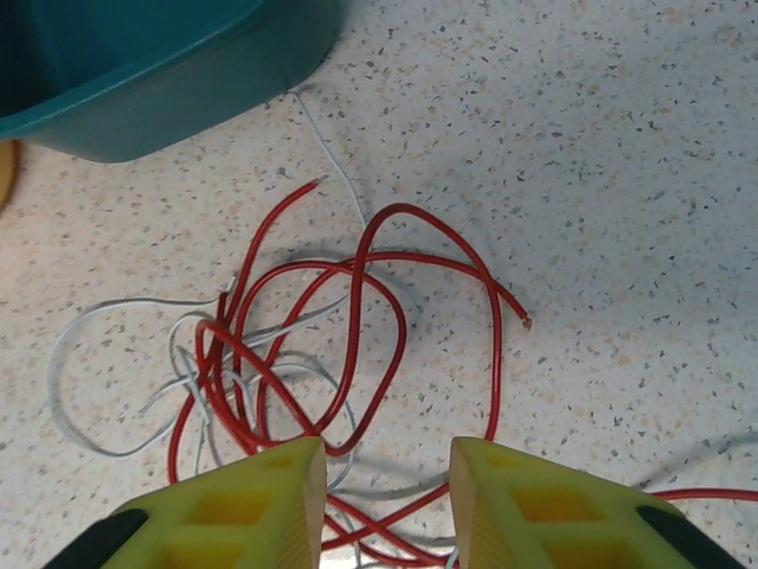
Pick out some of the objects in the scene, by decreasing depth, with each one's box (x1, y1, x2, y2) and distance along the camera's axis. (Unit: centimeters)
- white string: [45, 90, 455, 569]; 19.9 cm
- red cord: [168, 180, 532, 568]; 18.1 cm
- teal plastic container: [0, 0, 343, 162]; 14.0 cm

